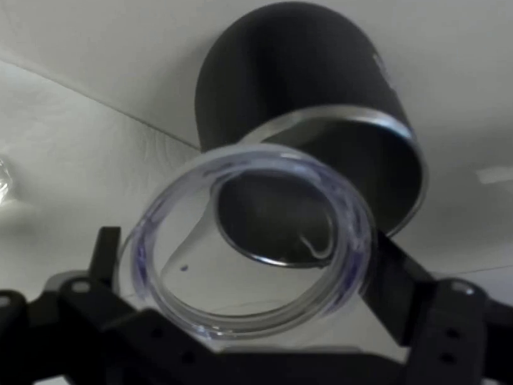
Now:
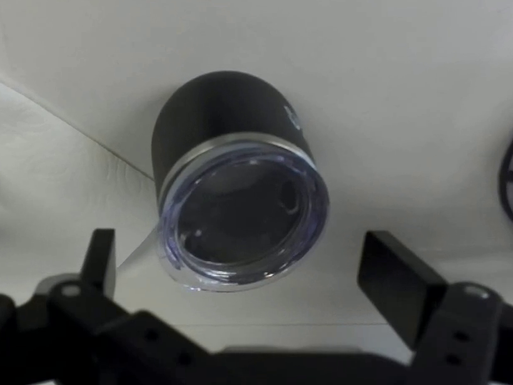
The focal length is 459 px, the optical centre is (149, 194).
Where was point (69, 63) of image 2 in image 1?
[84, 26]
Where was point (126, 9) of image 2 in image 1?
out of view
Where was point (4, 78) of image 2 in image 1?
[11, 57]
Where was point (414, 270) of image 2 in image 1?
on the gripper
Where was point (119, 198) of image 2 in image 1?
[161, 176]
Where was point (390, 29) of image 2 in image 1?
out of view
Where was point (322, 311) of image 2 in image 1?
hidden
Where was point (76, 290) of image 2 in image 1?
on the gripper
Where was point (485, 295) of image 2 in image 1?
on the gripper
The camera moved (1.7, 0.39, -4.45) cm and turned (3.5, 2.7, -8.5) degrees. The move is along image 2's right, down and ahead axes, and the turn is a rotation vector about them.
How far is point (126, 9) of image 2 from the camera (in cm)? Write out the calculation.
Same point in image 1: out of view, so can't triangulate
Depth: about 27.7 cm
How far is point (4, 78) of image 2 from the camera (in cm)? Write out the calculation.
Same point in image 1: (11, 57)
Lens distortion: small
With the camera's turn undone = (11, 57) rotated by (-3.5, -2.7, 8.5) degrees = (10, 65)
Shift in y = 65 - 78 = -13 px
Pixels from centre = 65 - 194 = -129 px
Depth = (focal length * move down - pixels from centre * move ahead) / shift = (459 * 0.39 - (-129) * (-4.45)) / (-13) = (179.01 - 574.05) / (-13) = -395.04 / (-13) = 30.4 cm
